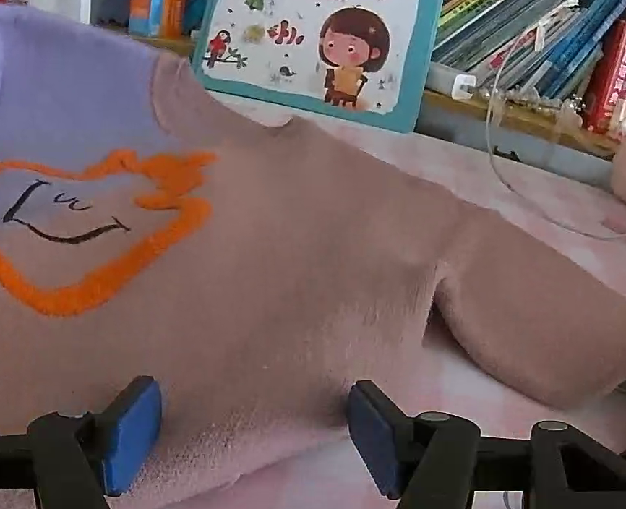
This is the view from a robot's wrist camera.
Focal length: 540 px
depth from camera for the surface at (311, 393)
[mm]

Roughly 162 mm from the viewpoint.

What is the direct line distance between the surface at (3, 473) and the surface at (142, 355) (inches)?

Approximately 3.8 in.

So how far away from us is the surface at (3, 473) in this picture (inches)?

I'd say 3.0 in.

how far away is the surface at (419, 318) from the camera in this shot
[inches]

Roughly 8.3 in.

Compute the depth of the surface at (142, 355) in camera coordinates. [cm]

It's about 17.1 cm away.

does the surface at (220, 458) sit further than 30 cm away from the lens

No

